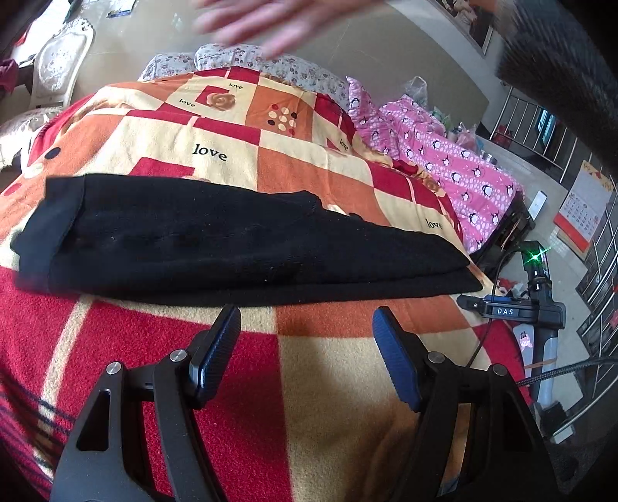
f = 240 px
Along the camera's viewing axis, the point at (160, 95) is 490 mm out.
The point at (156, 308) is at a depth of 122 mm.
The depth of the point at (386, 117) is 1188 mm.
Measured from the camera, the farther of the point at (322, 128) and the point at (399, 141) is the point at (399, 141).
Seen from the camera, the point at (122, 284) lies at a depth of 113 mm.
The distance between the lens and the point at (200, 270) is 145 mm.
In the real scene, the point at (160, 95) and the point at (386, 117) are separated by 1194 mm, point to point.
